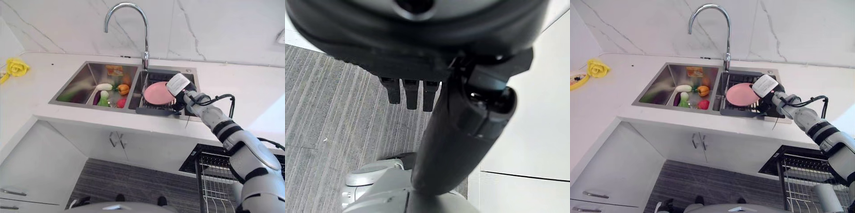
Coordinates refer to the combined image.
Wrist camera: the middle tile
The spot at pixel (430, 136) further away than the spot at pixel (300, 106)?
no
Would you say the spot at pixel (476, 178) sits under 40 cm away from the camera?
no
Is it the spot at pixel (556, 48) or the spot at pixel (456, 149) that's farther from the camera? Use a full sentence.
Given the spot at pixel (556, 48) and the spot at pixel (456, 149), the farther one from the lens is the spot at pixel (556, 48).
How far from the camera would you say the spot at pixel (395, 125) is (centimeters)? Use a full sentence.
Looking through the camera, the spot at pixel (395, 125) is about 62.4 cm away.
